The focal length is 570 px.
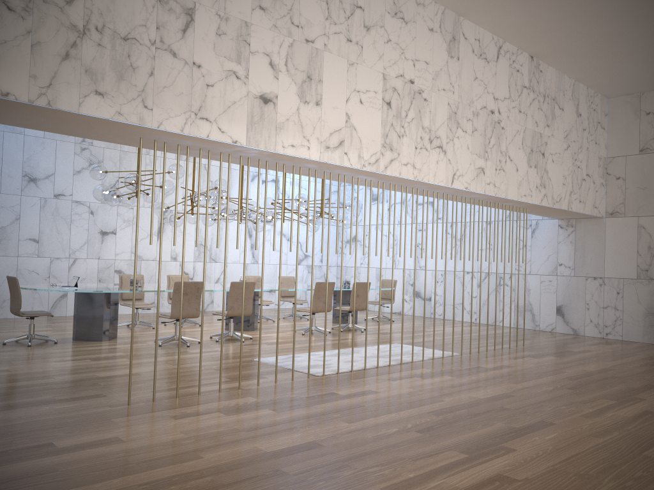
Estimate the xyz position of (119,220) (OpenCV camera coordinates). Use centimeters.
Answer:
(-475, -56, 1293)

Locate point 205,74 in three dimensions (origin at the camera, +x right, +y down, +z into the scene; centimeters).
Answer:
(-115, -162, 536)

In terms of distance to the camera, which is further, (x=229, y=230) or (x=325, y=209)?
(x=325, y=209)

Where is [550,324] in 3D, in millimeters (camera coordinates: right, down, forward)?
(4940, 1760, 12533)

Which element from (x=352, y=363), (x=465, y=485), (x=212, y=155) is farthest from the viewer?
(x=352, y=363)

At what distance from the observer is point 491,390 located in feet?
20.8

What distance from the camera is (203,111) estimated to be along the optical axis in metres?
5.35

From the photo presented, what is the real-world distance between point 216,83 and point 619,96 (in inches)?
377

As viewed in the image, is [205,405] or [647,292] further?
[647,292]

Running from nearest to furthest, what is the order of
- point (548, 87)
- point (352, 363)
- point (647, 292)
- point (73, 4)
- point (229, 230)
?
point (73, 4), point (352, 363), point (548, 87), point (647, 292), point (229, 230)

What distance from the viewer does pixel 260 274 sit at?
1564cm

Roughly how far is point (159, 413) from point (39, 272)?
27.1ft

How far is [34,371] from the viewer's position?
254 inches

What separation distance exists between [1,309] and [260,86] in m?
8.54

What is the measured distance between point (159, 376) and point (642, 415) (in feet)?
16.5

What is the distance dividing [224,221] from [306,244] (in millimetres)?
4022

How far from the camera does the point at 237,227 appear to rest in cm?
594

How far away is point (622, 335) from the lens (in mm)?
11432

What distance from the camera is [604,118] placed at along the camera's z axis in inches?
462

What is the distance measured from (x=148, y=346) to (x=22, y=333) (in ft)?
8.40

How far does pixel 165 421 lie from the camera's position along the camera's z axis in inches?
184

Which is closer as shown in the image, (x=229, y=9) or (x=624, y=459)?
(x=624, y=459)

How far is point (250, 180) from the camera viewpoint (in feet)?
50.5
